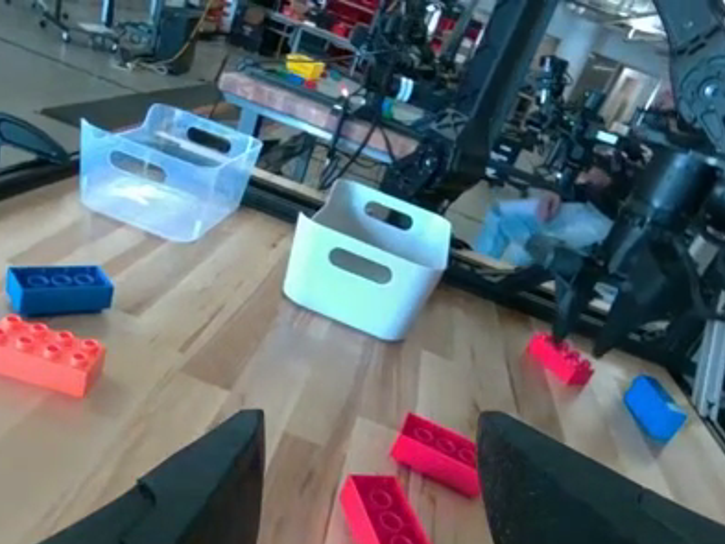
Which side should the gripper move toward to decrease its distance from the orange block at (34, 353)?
left
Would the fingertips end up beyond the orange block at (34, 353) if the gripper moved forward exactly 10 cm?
No
